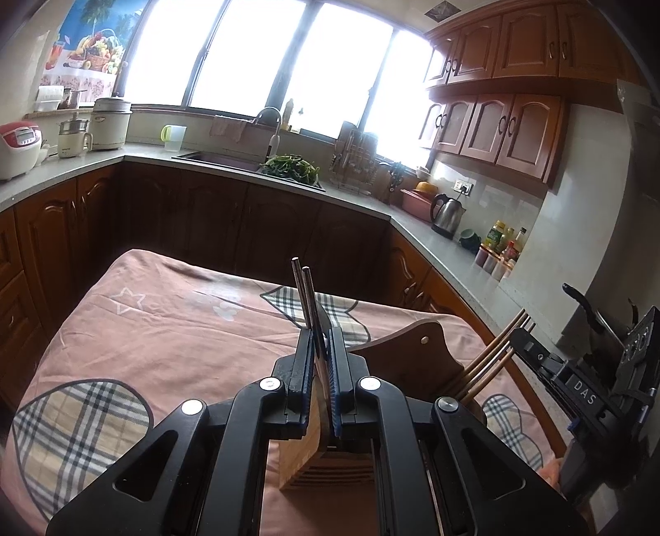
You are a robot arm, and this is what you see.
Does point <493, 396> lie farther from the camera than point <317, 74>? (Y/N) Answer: N
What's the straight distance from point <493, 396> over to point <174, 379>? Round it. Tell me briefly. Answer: Around 51 centimetres, point to point.
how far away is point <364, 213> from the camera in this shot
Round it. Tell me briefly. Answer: Around 121 centimetres.
